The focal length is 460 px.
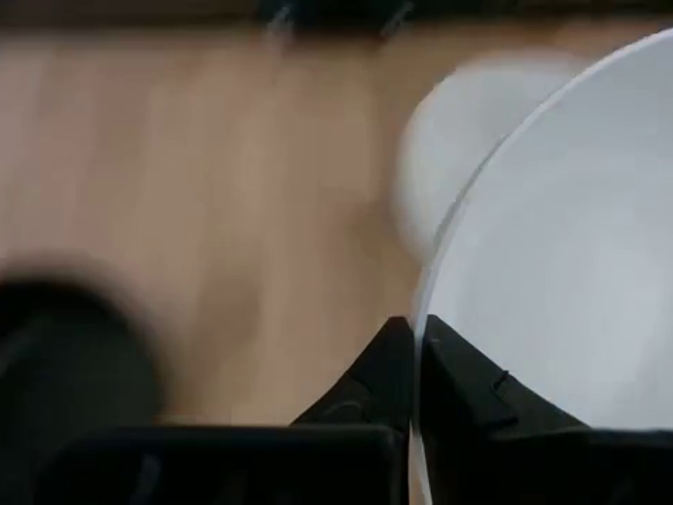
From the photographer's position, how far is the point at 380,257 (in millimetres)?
346

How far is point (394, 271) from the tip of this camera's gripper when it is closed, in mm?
236

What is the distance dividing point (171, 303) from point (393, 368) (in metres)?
0.296

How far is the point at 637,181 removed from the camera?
0.429 ft

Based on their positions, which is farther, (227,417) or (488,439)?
(227,417)

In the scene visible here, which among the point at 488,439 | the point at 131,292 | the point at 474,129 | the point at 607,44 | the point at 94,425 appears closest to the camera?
the point at 488,439

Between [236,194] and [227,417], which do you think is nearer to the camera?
[227,417]

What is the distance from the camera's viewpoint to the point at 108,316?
13.08 inches

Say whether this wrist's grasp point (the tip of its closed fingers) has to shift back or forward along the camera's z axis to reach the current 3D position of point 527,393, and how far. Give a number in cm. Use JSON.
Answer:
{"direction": "back", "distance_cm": 4.4}

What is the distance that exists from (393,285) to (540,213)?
0.215 meters

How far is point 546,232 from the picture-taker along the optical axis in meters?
0.129

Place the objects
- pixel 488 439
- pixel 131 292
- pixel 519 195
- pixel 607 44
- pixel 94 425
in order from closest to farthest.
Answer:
pixel 488 439, pixel 519 195, pixel 94 425, pixel 131 292, pixel 607 44

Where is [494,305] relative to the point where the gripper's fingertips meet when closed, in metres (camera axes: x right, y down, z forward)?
(0.027, -0.005, 0.019)

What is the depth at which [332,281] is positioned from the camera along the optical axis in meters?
0.341

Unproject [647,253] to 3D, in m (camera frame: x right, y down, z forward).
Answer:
(0.099, 0.000, 0.137)

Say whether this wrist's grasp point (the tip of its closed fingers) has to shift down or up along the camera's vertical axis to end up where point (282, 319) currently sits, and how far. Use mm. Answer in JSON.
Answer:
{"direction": "down", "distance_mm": 28}

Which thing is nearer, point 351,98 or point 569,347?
point 569,347

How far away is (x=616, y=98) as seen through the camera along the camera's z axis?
0.114 meters

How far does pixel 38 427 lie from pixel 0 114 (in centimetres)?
26.4

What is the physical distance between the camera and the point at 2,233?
14.31 inches

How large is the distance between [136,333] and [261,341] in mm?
88

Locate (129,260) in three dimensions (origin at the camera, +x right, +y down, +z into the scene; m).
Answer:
(-0.155, 0.006, 0.353)

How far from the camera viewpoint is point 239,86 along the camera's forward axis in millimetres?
407

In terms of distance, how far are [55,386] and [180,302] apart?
0.096 metres

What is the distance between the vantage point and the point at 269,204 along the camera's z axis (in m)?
0.365

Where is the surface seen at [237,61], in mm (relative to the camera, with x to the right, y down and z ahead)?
(-88, -172, 417)

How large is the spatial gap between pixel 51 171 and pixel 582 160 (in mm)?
397
